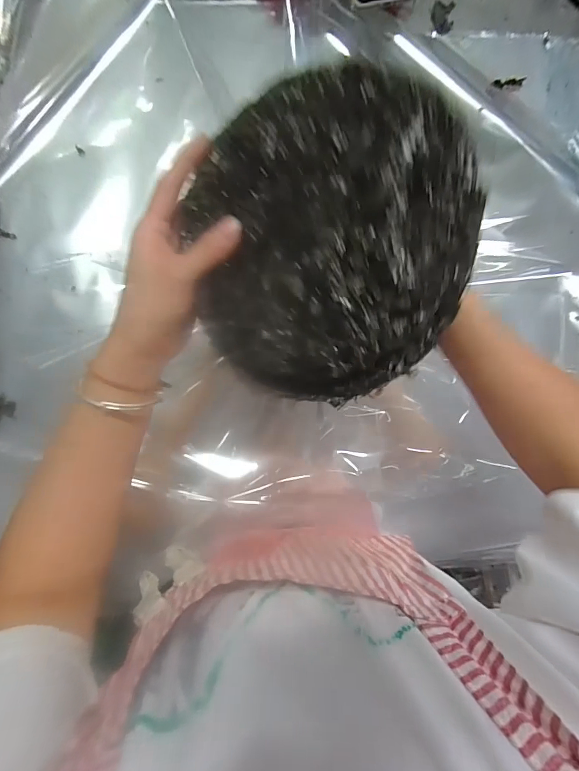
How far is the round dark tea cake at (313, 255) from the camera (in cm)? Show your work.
Edge pixels: (336, 63), (336, 407)
Physical size ≈ 23.4 cm
Size in pixels = 407 - 63 = 344 px
Focal length ≈ 400 px
Depth = focal length × physical size / size in pixels = 400 × 23.4 / 344 = 27.2 cm
